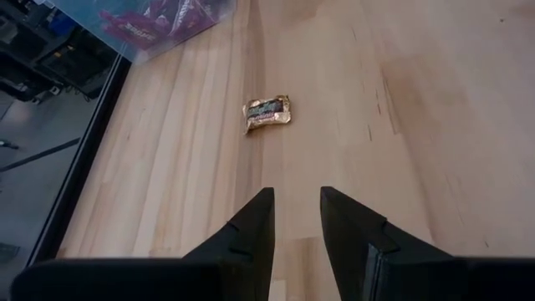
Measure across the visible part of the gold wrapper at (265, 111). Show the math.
Physical size ~ 4.4 cm
Edge pixels: (245, 117), (290, 106)
Apparent size = sqrt((290 - 245)**2 + (117 - 106)**2) = 46 px
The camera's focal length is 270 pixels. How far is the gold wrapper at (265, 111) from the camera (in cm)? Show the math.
Distance = focal length * physical size / apparent size = 270 * 4.4 / 46 = 25.8 cm
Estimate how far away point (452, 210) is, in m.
0.156
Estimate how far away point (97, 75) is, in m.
2.518
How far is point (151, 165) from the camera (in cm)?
31.1
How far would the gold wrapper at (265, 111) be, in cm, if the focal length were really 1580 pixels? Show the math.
Distance = focal length * physical size / apparent size = 1580 * 4.4 / 46 = 151.1 cm
